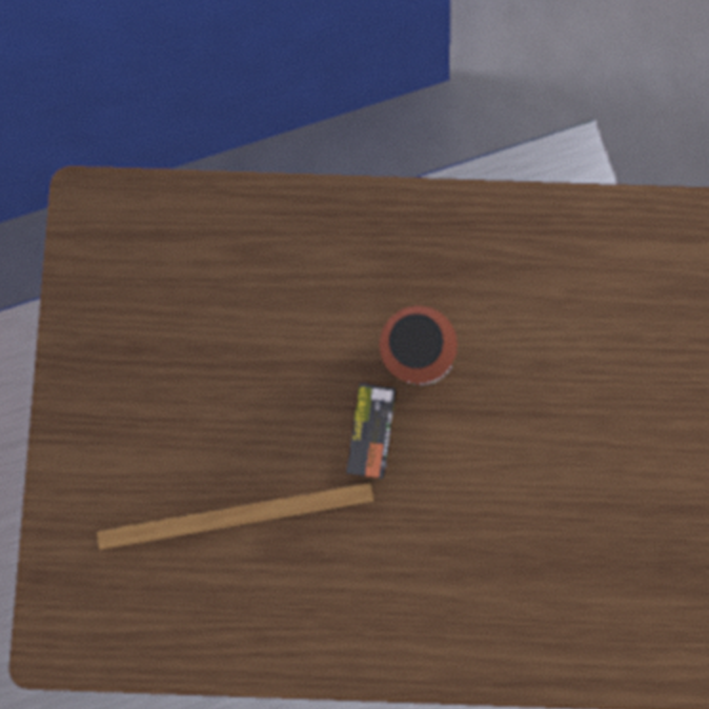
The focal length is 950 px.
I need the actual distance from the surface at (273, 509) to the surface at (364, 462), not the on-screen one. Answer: ~0.071m
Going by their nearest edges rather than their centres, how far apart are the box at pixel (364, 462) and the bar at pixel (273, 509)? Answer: ~0.005m
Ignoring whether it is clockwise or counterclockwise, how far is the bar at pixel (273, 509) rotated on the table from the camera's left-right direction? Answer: ~10 degrees
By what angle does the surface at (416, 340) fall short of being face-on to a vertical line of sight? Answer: ~0 degrees
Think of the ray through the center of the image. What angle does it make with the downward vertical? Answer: ~6 degrees
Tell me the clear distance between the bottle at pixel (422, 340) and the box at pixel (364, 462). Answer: ~0.008m
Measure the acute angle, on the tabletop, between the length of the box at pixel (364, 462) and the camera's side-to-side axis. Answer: ~82 degrees
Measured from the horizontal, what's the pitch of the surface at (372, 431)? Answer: ~0 degrees
